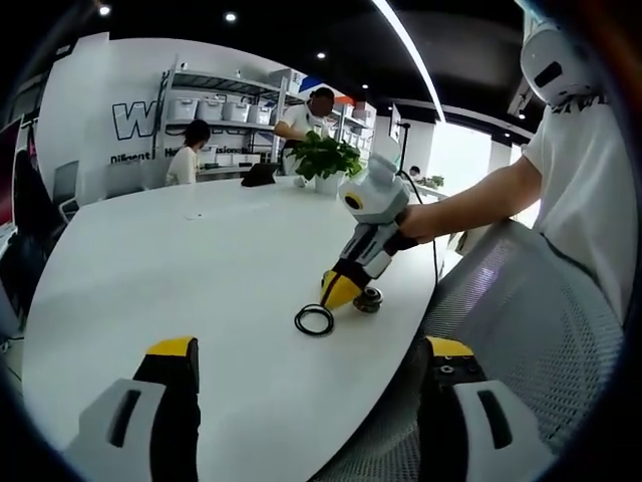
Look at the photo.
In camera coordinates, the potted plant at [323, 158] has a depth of 91.6 cm.
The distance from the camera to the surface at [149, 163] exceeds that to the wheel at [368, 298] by 113.5 cm.
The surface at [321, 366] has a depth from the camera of 19.4 cm.
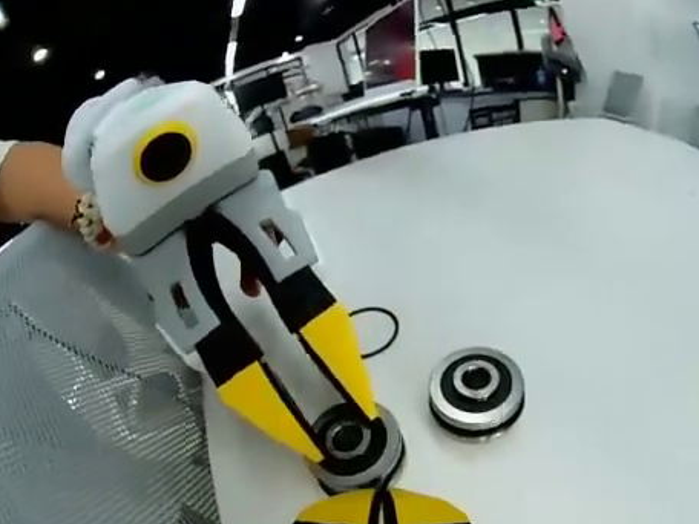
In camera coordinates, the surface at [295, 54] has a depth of 368.9 cm.
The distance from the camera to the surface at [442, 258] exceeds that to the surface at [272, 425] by 10.9 cm.
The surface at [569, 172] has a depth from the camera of 31.2 cm.
